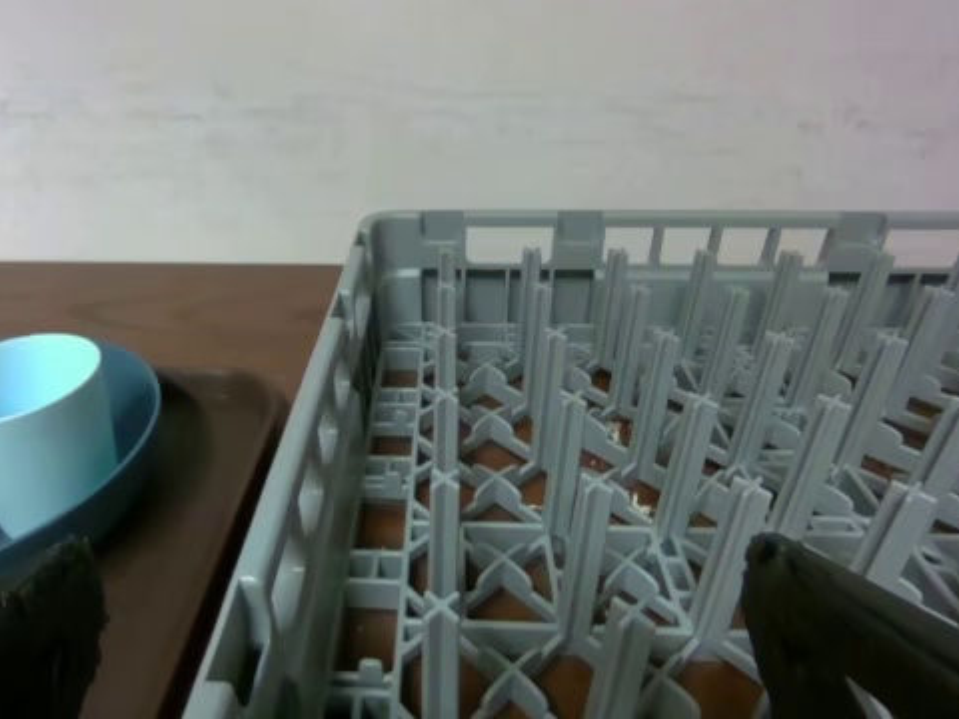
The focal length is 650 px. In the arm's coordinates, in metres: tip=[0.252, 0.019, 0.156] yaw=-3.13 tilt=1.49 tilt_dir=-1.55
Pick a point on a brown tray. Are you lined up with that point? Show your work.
Brown tray: pixel (170, 548)
Spot straight below the gripper: below the image
Error right in the image ≈ -0.128 m
Error up in the image ≈ 0.169 m
Image right, in the arm's axes = (cos(yaw), sin(yaw)) = (cos(-3.13), sin(-3.13)) = (-1.000, -0.012)
Image up, in the arm's axes = (-sin(yaw), cos(yaw)) = (0.012, -1.000)
Move = error right × image right + error up × image up = -0.128 × (-1.000, -0.012) + 0.169 × (0.012, -1.000) = (0.130, -0.167) m
Goal = tip + move = (0.252, 0.019) + (0.130, -0.167) = (0.382, -0.148) m
Length of the move = √(0.130² + (-0.167)²) = 0.212 m
Lined up (within 0.02 m)? 0.212 ≥ 0.02, so no
